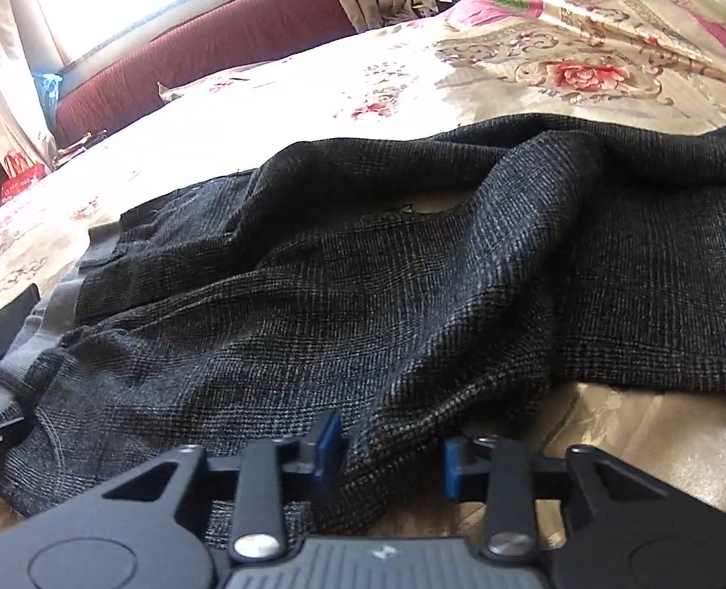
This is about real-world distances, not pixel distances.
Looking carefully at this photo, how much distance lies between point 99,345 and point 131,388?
0.057m

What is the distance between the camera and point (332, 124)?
0.465 meters

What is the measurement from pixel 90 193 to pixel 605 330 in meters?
0.738

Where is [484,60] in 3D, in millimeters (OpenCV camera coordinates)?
(155, -311, 492)

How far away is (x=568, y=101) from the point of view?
365mm

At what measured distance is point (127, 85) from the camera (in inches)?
66.75

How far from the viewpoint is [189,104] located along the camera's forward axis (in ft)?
2.919

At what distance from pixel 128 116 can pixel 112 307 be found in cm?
197.3

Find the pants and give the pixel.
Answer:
(448,299)

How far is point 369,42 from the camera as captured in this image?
0.796m

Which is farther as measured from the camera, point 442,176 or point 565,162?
point 442,176

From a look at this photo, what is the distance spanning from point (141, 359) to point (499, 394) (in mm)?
200

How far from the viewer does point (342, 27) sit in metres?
1.715

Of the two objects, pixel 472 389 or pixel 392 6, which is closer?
pixel 472 389

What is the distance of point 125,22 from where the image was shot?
5.540 ft

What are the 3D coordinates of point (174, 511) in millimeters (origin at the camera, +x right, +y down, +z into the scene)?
(-32, 36, 60)

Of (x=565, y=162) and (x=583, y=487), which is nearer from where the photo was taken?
(x=583, y=487)

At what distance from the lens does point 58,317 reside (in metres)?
0.292
